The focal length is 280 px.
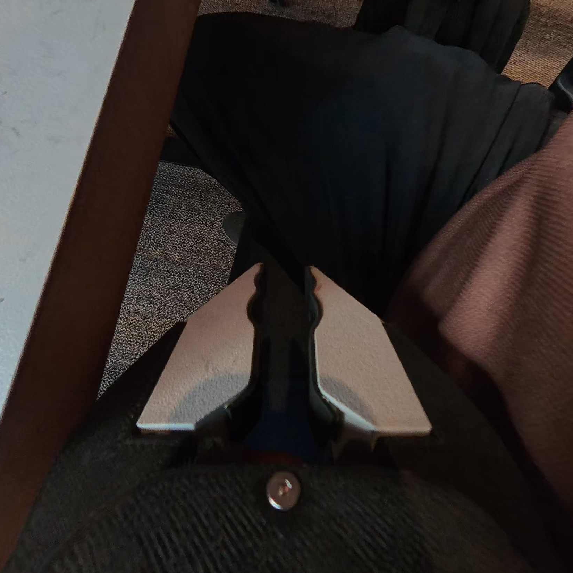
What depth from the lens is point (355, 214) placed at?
0.19 metres

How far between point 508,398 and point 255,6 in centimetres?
126.5

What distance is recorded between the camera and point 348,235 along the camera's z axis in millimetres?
190

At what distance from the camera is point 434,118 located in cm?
18.4

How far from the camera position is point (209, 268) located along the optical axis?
2.442 ft

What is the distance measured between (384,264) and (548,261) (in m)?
0.11

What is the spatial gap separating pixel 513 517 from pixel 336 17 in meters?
1.30

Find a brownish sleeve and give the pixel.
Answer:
(530, 286)

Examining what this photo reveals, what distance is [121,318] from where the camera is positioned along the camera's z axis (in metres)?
0.70

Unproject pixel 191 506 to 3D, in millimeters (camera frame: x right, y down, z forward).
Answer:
(-16, 38, 47)

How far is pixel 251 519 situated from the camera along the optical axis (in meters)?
0.04

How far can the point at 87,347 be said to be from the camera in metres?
0.07

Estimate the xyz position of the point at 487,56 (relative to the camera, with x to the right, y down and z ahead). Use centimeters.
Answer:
(35.6, -40.4, 50.7)

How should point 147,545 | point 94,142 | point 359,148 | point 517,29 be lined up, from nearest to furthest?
point 147,545 → point 94,142 → point 359,148 → point 517,29

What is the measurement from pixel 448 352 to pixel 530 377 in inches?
1.09

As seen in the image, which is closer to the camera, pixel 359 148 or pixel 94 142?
pixel 94 142

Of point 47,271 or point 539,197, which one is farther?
point 539,197

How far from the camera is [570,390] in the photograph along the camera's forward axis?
65 millimetres
